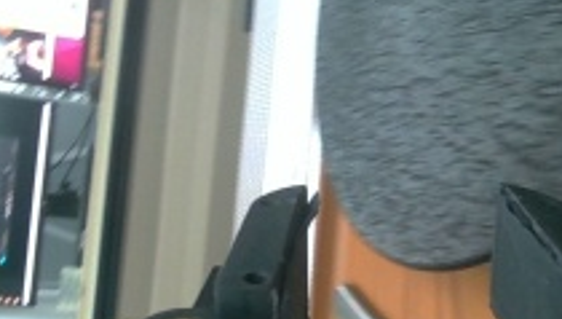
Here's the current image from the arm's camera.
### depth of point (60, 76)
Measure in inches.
70.0 inches

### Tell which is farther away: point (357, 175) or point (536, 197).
point (357, 175)

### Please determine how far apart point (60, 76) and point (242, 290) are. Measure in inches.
72.3 inches

